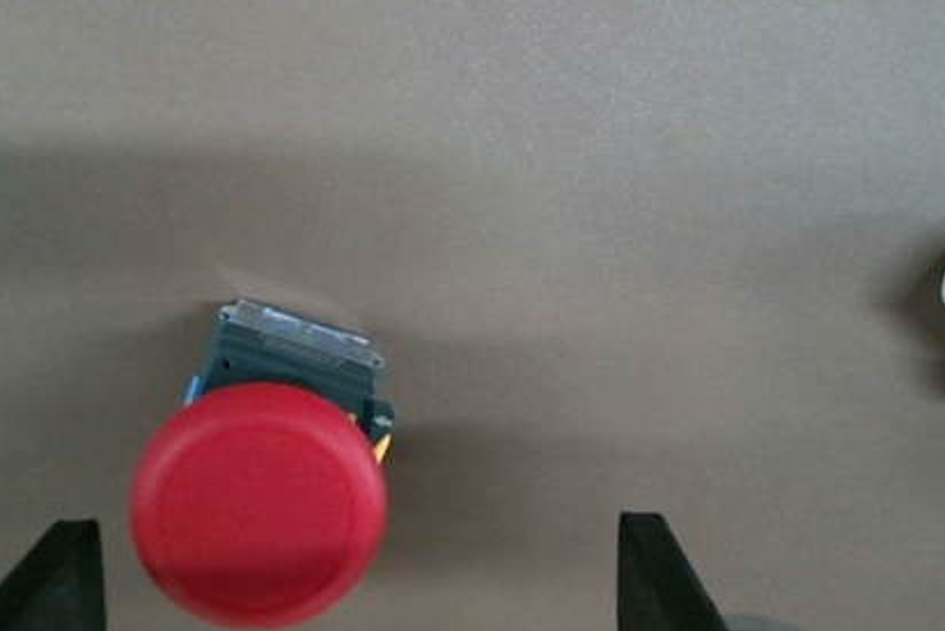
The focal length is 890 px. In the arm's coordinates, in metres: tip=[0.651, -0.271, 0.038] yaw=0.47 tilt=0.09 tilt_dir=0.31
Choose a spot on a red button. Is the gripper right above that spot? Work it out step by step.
Red button: at (258, 503)
Spot straight below the gripper: (359, 446)
Offset right in the image ≈ -0.016 m
Offset up in the image ≈ 0.022 m (measured parallel to the ground, though from here the point appears below the landing spot)
Image right, in the arm's axes = (cos(yaw), sin(yaw)) = (cos(0.47), sin(0.47)) = (0.892, 0.453)
Image up, in the arm's axes = (-sin(yaw), cos(yaw)) = (-0.453, 0.892)
Move = offset right × image right + offset up × image up = -0.016 × (0.892, 0.453) + 0.022 × (-0.453, 0.892) = (-0.024, 0.012) m
Goal = tip + move = (0.651, -0.271) + (-0.024, 0.012) = (0.627, -0.259) m
Distance to move = √((-0.024)² + 0.012²) = 0.027 m
Lined up (within 0.02 m)? 0.027 ≥ 0.02, so no
